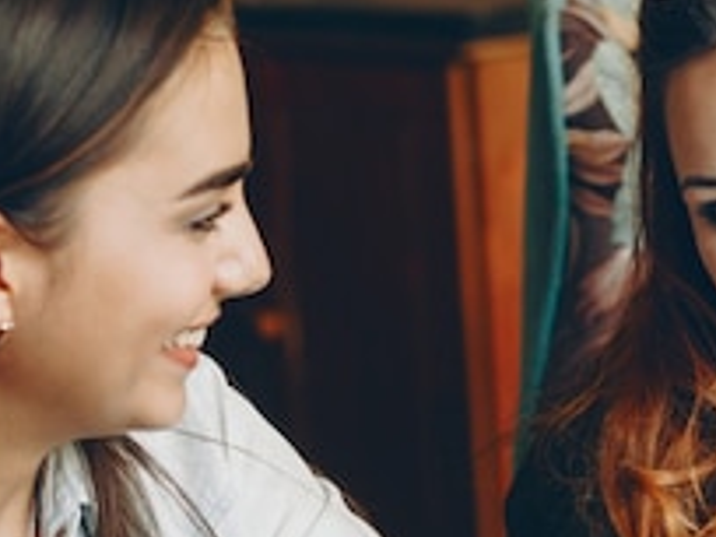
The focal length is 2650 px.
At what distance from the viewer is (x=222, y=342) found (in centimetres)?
357

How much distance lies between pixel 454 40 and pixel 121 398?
1.69 meters

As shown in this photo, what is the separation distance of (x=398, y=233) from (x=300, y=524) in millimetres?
1580

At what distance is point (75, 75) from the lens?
4.47ft

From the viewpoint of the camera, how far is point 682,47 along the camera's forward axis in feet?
5.54

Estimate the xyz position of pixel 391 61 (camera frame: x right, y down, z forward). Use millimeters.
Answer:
(40, -245, 3144)

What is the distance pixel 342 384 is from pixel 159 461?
1750 mm

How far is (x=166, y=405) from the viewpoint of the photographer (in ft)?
4.63

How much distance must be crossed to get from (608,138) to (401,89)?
1036 mm

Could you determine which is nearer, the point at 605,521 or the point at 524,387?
the point at 605,521

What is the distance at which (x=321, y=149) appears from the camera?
3.32 meters

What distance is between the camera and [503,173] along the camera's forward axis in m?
3.09

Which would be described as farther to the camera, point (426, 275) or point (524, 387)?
point (426, 275)

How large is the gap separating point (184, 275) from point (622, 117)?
81 centimetres

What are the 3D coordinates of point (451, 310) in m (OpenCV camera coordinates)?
(0.11, 0.05, 3.10)

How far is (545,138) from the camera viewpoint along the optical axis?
84.1 inches

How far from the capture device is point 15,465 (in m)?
1.46

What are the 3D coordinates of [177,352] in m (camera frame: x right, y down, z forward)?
(-0.10, 0.04, 1.41)

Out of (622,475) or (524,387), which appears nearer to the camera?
(622,475)

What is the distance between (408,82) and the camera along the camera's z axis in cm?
312

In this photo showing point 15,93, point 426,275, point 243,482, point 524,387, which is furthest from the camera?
point 426,275

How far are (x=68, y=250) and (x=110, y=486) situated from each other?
0.68 feet

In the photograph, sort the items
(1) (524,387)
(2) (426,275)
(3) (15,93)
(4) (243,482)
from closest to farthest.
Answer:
(3) (15,93) < (4) (243,482) < (1) (524,387) < (2) (426,275)
